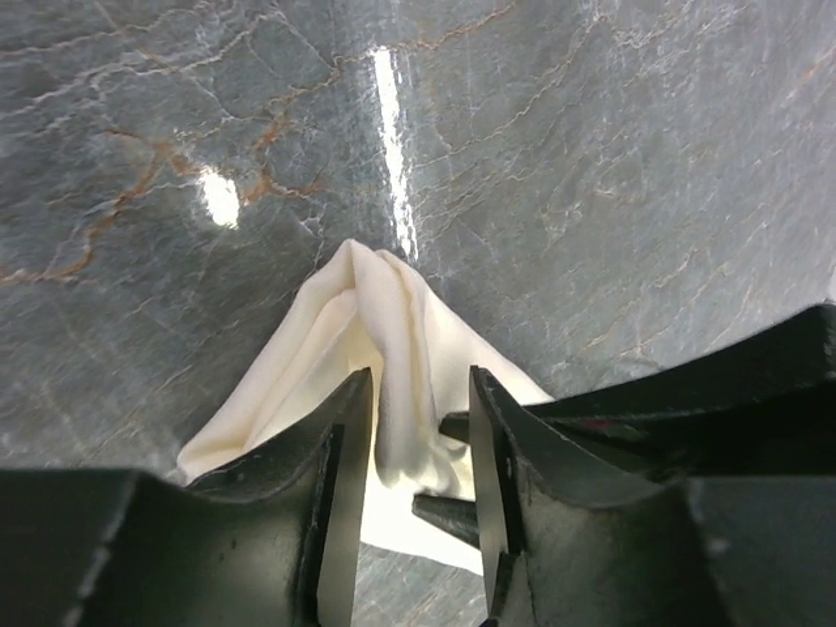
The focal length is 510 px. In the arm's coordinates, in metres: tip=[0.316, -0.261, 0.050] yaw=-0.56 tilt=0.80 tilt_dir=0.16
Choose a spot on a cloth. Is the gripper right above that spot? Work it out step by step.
Cloth: at (367, 310)
Going straight down, the gripper lands at: (394, 363)
Error right in the picture ≈ -0.002 m
Error up in the picture ≈ 0.015 m
Picture right, in the arm's axes = (cos(yaw), sin(yaw)) = (cos(-0.56), sin(-0.56)) = (0.847, -0.531)
Picture up, in the arm's axes = (-sin(yaw), cos(yaw)) = (0.531, 0.847)
Move = error right × picture right + error up × picture up = -0.002 × (0.847, -0.531) + 0.015 × (0.531, 0.847) = (0.006, 0.014) m
Target = tip + move = (0.316, -0.261) + (0.006, 0.014) = (0.322, -0.247) m
Length of the move = √(0.006² + 0.014²) = 0.015 m
Lined up (within 0.02 m)? 0.015 < 0.02, so yes
